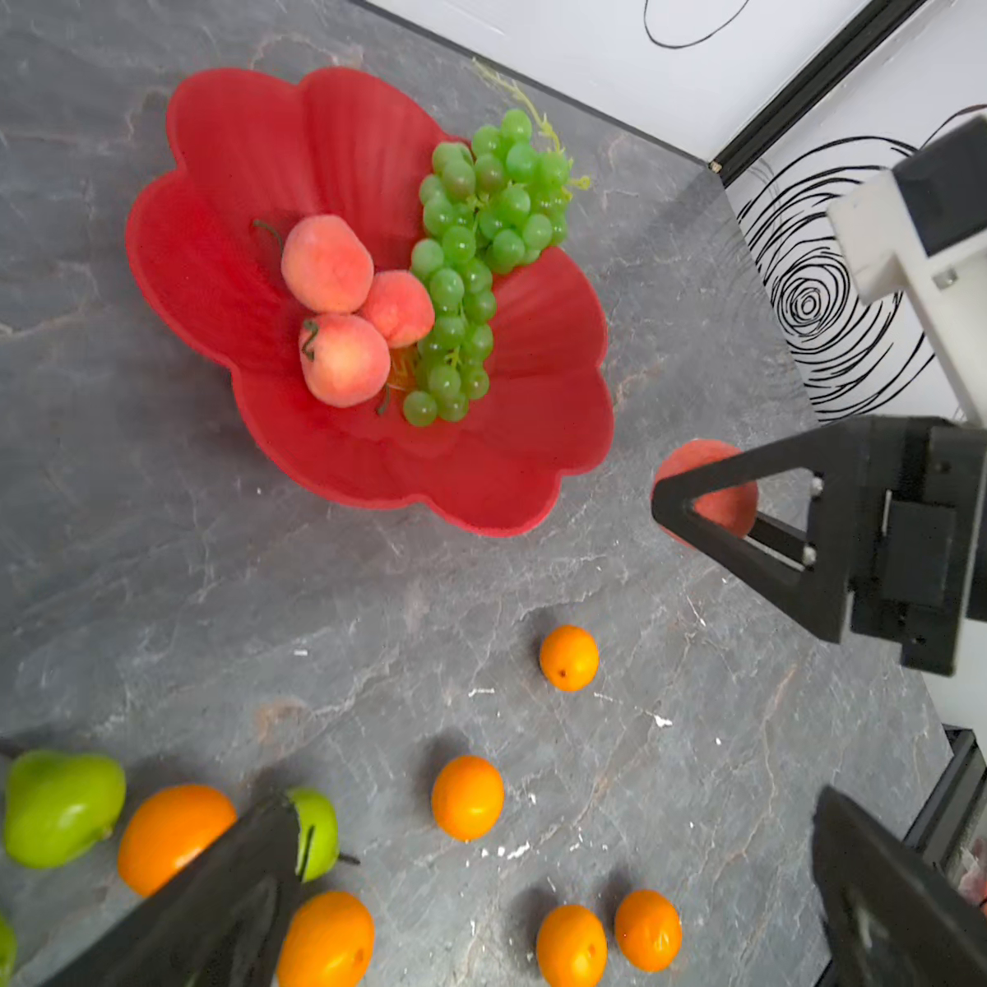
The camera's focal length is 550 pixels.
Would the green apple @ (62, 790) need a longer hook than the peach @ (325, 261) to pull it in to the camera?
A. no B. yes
A
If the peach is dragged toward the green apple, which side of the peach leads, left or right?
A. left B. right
A
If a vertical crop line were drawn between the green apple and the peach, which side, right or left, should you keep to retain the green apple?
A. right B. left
B
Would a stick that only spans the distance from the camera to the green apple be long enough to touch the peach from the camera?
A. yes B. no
B
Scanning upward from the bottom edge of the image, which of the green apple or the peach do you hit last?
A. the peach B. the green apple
A
